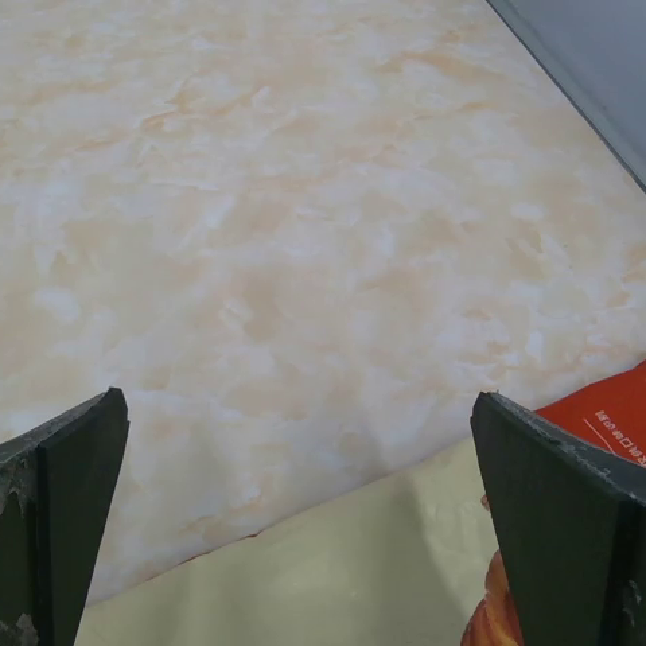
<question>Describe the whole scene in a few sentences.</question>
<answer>Two dark, worn gripper jaws stand apart at the bottom of the view, over a beige and red packet with printing on it. The packet lies on a cream and tan marble-patterned surface that is otherwise empty. A plain grey area shows beyond the surface's straight edge at the top right.</answer>
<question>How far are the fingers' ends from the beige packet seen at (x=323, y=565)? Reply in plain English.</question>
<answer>6.6 centimeters, roughly.</answer>
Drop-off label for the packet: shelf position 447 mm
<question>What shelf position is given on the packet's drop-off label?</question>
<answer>The label gives a shelf position of 447 mm.</answer>
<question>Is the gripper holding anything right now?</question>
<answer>No, its jaws are open</answer>
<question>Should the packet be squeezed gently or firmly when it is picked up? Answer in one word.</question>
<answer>Gently</answer>
